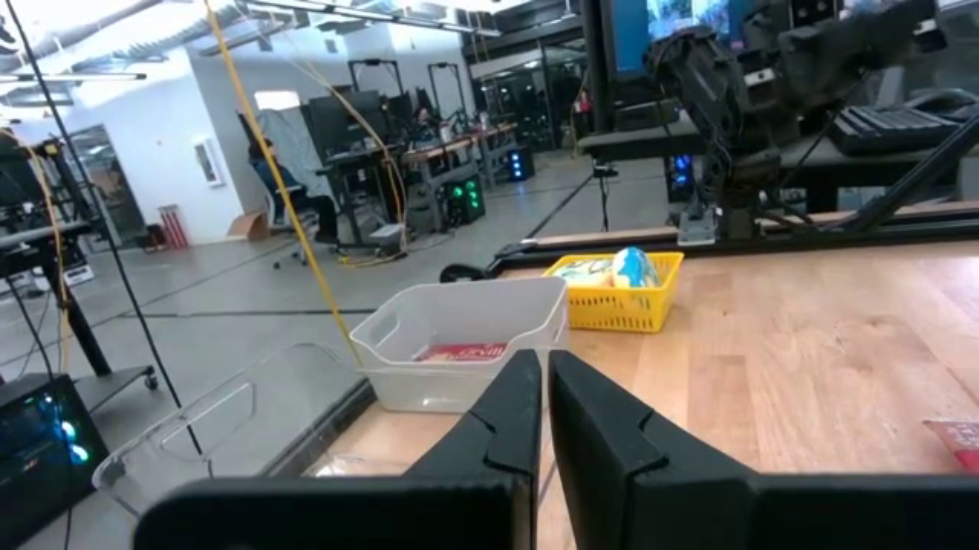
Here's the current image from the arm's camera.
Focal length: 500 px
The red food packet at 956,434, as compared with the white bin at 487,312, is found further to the right in the image.
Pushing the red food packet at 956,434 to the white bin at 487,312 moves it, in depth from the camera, farther
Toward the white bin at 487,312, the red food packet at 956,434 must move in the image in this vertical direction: up.
